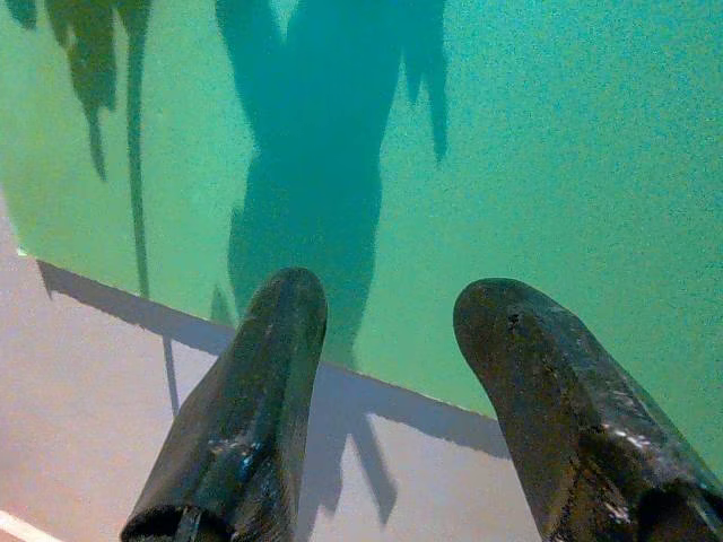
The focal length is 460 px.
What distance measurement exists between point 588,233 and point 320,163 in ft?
0.379

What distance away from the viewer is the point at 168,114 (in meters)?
0.219

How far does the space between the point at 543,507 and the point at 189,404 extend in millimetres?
57

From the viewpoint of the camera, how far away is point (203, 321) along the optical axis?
0.974ft

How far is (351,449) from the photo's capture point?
12.25 inches

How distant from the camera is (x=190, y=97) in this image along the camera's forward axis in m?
0.211

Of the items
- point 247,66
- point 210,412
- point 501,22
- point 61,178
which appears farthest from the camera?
point 61,178

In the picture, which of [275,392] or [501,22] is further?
[501,22]

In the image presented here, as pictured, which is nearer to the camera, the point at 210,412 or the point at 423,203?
the point at 210,412

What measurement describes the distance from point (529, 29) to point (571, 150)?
45mm

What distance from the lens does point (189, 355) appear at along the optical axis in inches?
12.73

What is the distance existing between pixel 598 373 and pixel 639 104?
0.435 ft

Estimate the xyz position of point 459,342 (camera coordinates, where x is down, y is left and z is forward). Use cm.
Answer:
(1.8, -2.2, 10.4)

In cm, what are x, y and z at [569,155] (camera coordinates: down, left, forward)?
(-4.1, -7.8, 17.1)

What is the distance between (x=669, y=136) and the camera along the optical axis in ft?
0.519

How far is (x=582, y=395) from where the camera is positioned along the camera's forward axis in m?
0.062

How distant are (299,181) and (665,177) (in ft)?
0.479

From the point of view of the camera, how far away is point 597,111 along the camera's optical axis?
16.2cm

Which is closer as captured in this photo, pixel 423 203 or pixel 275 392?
pixel 275 392

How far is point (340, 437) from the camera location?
0.309m

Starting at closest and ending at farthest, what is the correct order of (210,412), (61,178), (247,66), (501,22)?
(210,412) → (501,22) → (247,66) → (61,178)

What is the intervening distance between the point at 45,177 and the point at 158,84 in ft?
0.361

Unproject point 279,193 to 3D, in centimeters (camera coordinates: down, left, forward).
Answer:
(-3.4, 3.9, 21.8)
